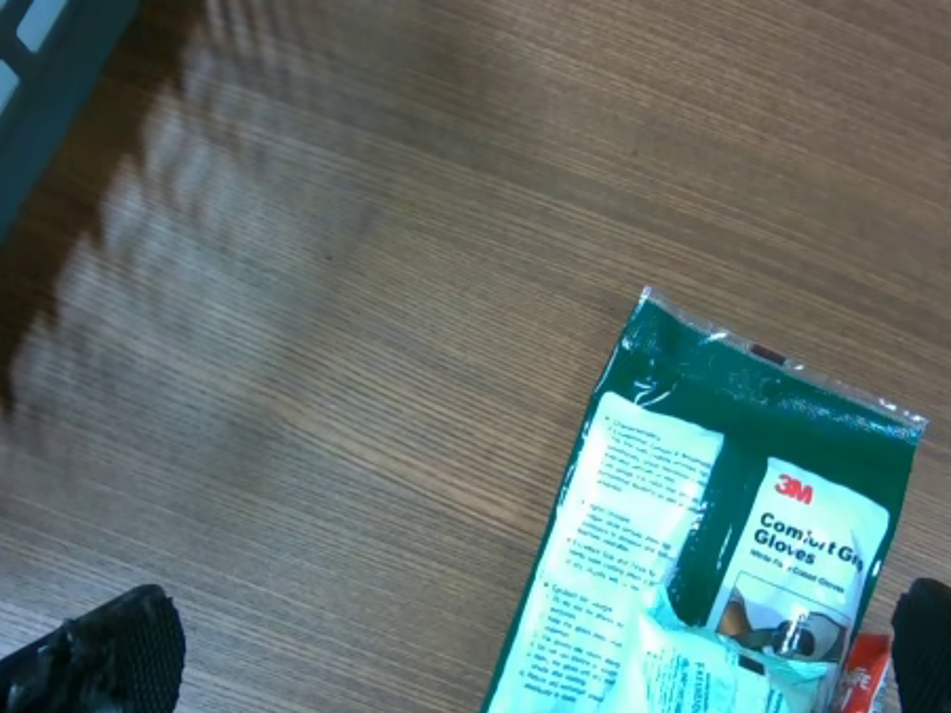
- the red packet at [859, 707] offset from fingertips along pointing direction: 10.2 centimeters
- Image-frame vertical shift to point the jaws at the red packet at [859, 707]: down
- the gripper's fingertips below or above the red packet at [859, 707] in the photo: above
